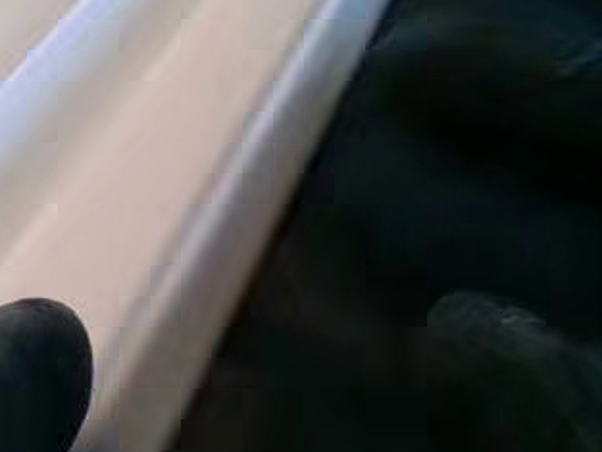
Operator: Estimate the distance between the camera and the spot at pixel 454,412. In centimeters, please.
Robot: 9.0 cm
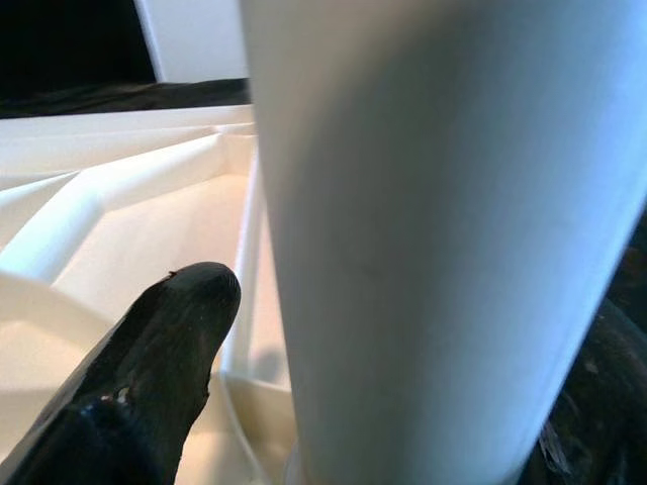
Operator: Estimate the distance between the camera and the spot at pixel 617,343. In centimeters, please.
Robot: 6.0 cm
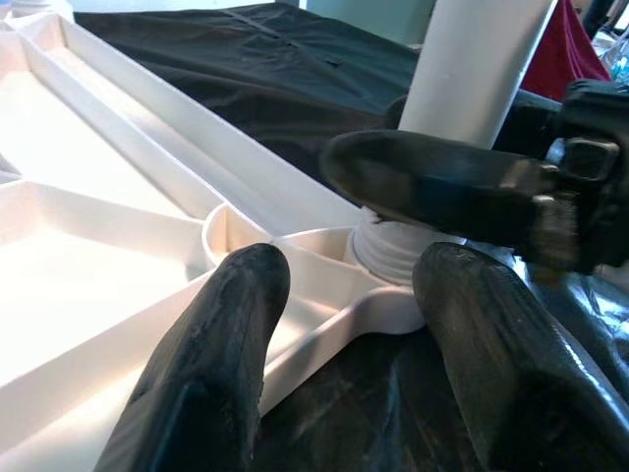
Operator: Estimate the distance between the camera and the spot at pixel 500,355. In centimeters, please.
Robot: 6.2 cm
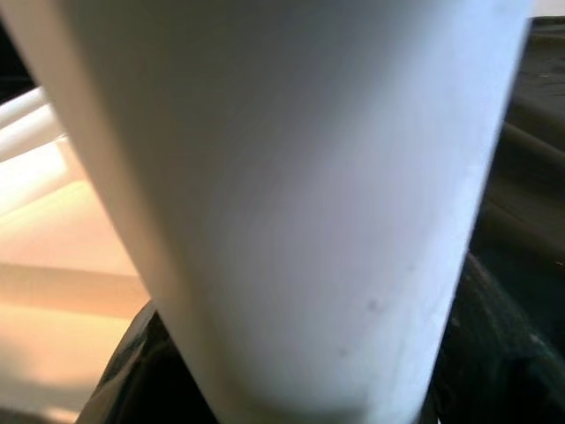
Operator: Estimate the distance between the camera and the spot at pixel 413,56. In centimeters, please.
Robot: 4.6 cm
